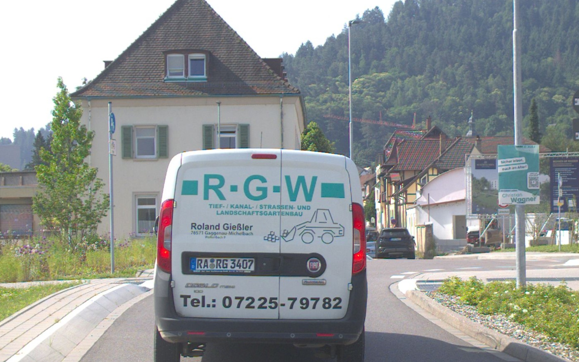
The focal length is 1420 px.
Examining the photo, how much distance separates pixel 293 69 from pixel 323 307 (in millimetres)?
64317

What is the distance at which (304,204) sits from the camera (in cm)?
1106

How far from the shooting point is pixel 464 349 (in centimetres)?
1372

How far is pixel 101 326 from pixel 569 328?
4929 millimetres

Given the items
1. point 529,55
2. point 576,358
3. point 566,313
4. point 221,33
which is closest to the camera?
point 576,358

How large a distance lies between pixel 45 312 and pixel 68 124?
115 feet

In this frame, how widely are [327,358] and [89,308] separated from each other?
5.40 m

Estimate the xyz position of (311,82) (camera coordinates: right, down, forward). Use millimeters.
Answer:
(1121, -5051, 73964)

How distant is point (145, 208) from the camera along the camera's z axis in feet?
243

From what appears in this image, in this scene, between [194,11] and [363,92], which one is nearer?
[363,92]

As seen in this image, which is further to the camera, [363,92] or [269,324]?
[363,92]

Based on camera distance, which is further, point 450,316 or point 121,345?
point 450,316

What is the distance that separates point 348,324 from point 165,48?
6571 centimetres

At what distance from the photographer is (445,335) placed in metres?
15.0

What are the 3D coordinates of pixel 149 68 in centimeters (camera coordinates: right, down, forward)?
(-734, -586, 7510)

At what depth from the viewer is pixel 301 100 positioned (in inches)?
2914

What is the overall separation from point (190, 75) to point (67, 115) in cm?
2574

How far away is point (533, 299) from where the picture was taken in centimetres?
1764

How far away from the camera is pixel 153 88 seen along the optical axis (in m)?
74.1

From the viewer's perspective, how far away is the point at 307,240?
11.1 m

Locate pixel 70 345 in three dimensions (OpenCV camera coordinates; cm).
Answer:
(-199, 149, 1297)

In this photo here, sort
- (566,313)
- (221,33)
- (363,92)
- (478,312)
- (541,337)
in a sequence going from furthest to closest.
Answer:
(221,33) → (363,92) → (478,312) → (566,313) → (541,337)

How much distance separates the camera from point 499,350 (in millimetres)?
13674
